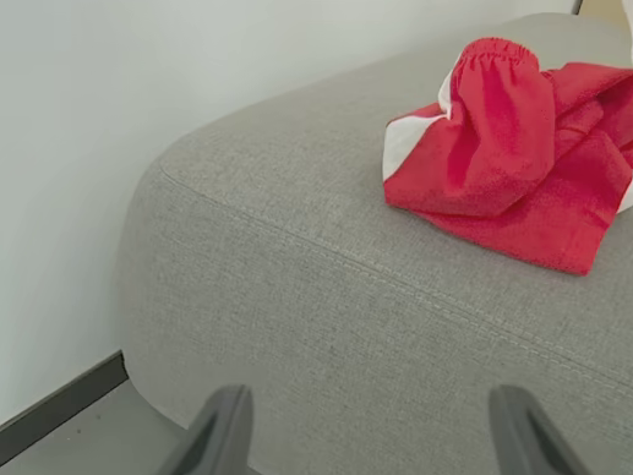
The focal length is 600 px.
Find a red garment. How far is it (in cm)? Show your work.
Position in the image: (512, 174)
Edges: (476, 243), (571, 64)
Apparent size = √((571 − 476)² + (243 − 64)²) = 203 px
Physical size ≈ 11.6 cm
Depth = focal length × physical size ÷ apparent size = 600 × 11.6 ÷ 203 = 34.3 cm
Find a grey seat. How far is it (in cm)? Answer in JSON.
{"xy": [300, 294], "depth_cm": 39.4}
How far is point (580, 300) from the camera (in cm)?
35.1
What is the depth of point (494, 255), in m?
0.369
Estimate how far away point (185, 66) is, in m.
0.566
